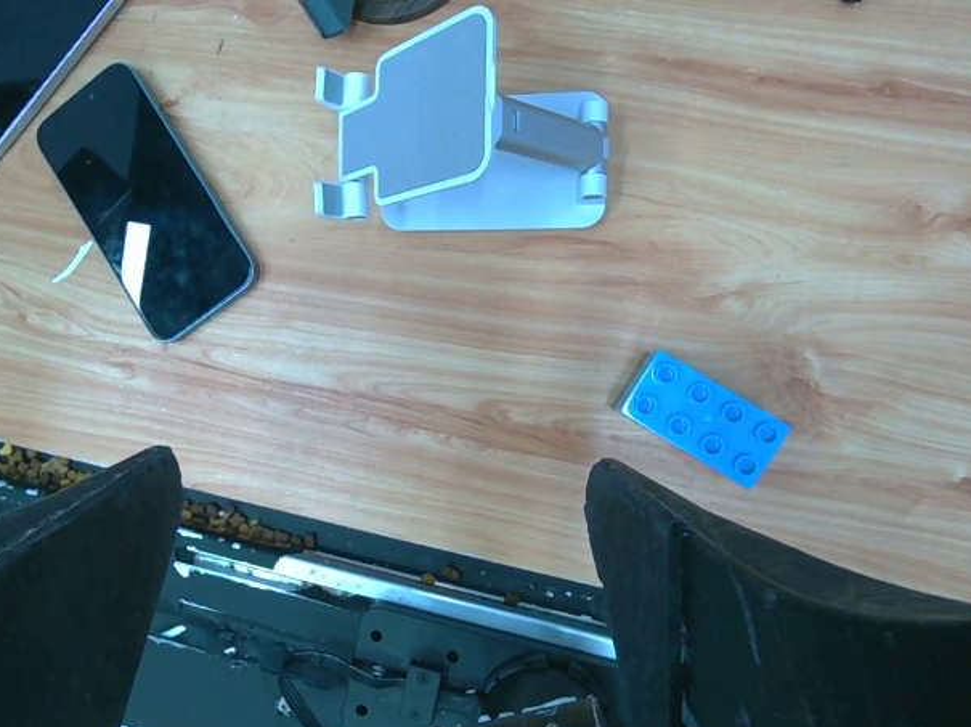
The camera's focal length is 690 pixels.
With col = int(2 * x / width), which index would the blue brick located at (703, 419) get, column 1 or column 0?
Column 1
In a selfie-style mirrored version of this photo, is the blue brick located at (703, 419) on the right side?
No
